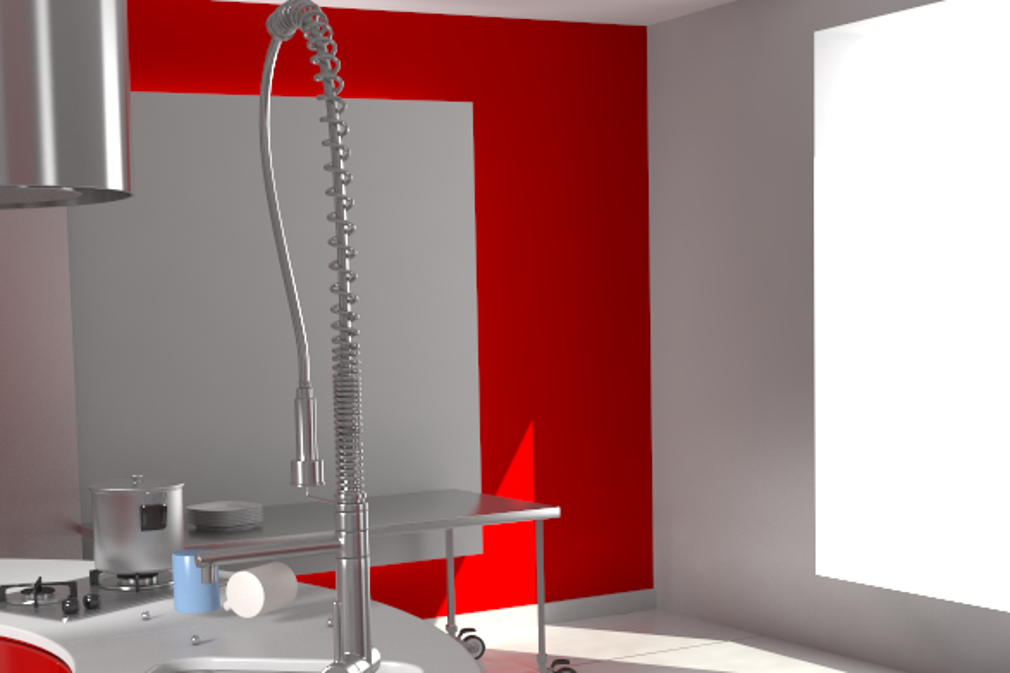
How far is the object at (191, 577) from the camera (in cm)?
267.0
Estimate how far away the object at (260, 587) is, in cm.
261.1
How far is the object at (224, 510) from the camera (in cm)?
519.4
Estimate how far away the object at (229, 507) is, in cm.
519.3
